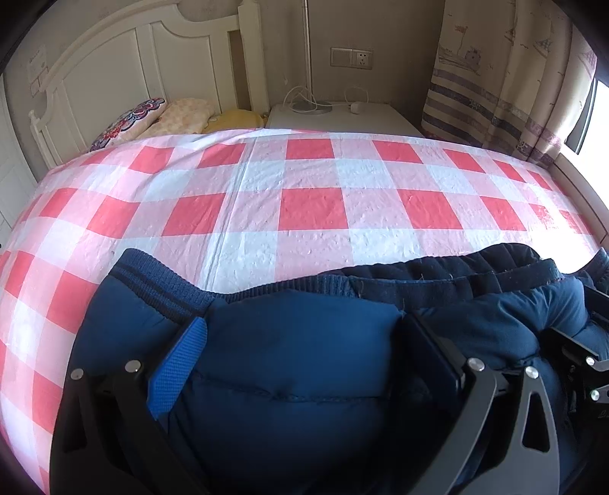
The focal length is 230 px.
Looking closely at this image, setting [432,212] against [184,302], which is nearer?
[184,302]

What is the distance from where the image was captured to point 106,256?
0.582 feet

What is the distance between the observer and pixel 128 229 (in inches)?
7.92

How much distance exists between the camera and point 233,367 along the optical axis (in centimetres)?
9.2

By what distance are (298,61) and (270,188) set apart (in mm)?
821

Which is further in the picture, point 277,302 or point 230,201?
point 230,201

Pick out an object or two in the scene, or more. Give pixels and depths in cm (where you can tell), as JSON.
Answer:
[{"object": "white nightstand", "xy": [343, 118], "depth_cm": 69.8}, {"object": "dark blue puffer jacket", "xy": [297, 366], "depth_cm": 9.1}, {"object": "white headboard", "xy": [114, 65]}, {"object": "red-and-white checked sheet", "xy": [312, 209], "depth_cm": 20.3}]

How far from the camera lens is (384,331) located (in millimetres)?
103

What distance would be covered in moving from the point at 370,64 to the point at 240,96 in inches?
21.52

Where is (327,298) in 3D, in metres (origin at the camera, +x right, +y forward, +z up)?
(0.011, 0.111, -0.022)

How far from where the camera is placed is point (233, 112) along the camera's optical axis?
0.765m

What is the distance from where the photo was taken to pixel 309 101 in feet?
2.567

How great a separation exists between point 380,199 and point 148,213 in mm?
241

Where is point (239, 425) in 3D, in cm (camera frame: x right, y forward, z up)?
(-2.7, 7.7, -7.3)

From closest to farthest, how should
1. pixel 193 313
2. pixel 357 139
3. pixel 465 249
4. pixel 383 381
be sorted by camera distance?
pixel 383 381, pixel 193 313, pixel 465 249, pixel 357 139

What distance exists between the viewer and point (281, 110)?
0.771 metres

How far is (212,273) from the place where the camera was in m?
0.166

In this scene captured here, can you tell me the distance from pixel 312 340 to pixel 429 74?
3.748 ft
